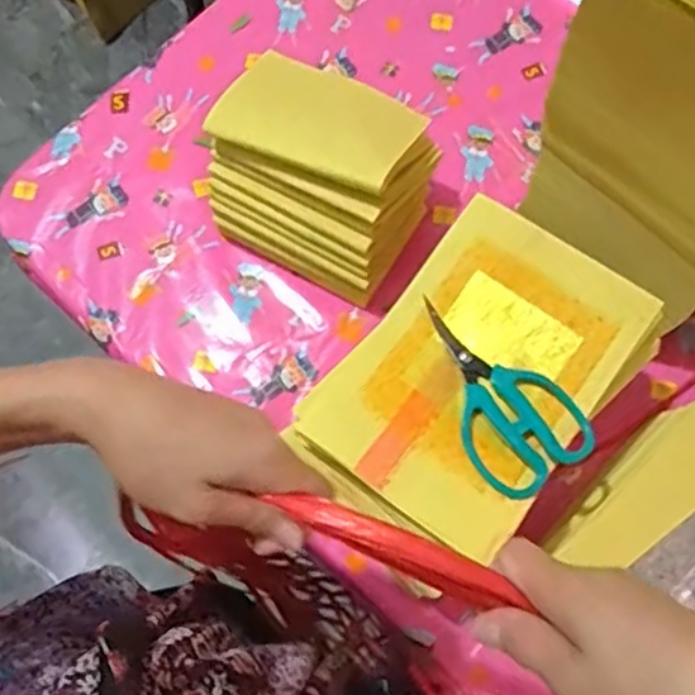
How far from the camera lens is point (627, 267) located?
0.601 m

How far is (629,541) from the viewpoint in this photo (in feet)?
1.892

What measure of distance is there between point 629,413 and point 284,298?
0.318 meters

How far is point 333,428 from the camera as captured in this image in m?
0.531

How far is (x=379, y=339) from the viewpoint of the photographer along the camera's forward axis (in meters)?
0.558

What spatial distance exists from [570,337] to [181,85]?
45.8 centimetres

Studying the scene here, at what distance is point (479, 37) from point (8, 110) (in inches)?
47.17

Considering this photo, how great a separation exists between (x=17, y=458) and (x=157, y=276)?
87.8 cm

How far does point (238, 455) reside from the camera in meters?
0.339

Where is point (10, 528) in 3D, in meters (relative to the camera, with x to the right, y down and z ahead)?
(-0.606, 0.326, 1.374)

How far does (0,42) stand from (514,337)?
1.513m

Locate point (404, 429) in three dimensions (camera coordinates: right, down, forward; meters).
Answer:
(0.039, 0.057, 0.529)

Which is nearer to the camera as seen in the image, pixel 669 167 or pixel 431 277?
pixel 669 167

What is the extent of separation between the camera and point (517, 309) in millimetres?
544

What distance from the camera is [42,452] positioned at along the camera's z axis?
1.418m

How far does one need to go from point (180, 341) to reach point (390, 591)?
0.282 metres

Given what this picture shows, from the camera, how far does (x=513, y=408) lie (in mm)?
538

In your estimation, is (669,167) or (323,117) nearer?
(669,167)

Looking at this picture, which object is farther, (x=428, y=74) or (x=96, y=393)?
(x=428, y=74)

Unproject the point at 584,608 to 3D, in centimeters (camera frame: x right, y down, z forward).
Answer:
(9.3, 10.3, 30.1)

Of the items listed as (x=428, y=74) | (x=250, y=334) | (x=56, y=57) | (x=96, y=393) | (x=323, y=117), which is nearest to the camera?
(x=96, y=393)

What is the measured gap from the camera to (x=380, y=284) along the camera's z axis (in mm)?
687

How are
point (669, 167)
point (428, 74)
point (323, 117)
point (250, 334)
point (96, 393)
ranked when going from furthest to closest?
point (428, 74) > point (250, 334) > point (323, 117) > point (669, 167) > point (96, 393)
